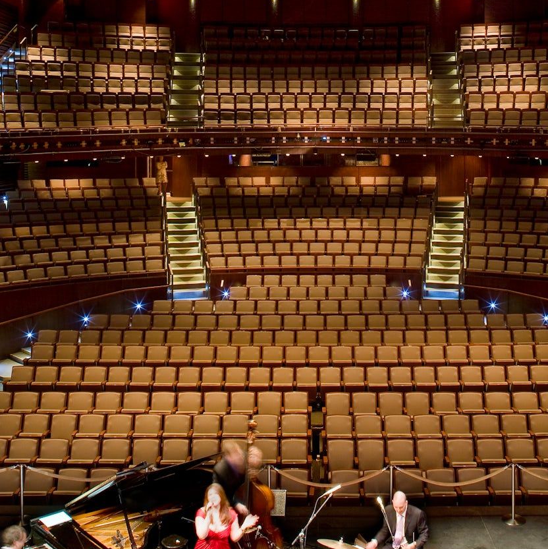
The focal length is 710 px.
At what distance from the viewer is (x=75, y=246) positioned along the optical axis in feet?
39.1

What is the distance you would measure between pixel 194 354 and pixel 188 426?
1.87m

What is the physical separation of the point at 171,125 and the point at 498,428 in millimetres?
9308

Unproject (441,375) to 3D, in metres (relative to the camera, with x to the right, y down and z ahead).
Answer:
(1.84, 1.07, 7.91)

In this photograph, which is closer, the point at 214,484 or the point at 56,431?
the point at 214,484

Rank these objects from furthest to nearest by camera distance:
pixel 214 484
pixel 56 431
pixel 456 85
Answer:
pixel 456 85 > pixel 56 431 > pixel 214 484

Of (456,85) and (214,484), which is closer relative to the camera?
(214,484)

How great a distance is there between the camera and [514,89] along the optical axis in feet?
46.9

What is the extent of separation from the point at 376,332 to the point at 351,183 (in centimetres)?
696

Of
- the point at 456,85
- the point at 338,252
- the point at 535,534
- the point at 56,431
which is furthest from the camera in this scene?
the point at 456,85

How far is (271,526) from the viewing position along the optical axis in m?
5.24

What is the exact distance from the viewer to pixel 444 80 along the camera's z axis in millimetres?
15237

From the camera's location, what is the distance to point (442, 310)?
32.2 feet

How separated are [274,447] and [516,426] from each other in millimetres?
2280

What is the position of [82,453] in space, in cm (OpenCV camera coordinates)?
(-168, 155, 663)

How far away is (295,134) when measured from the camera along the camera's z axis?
43.0ft

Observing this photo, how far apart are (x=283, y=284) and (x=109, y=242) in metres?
3.16

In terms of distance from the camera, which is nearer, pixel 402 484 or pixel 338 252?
pixel 402 484

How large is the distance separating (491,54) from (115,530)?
44.1ft

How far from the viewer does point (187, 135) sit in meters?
13.1

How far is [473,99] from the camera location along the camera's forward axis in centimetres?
1421

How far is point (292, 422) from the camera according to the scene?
270 inches

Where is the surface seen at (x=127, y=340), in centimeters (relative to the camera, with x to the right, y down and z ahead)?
(-179, 77, 899)
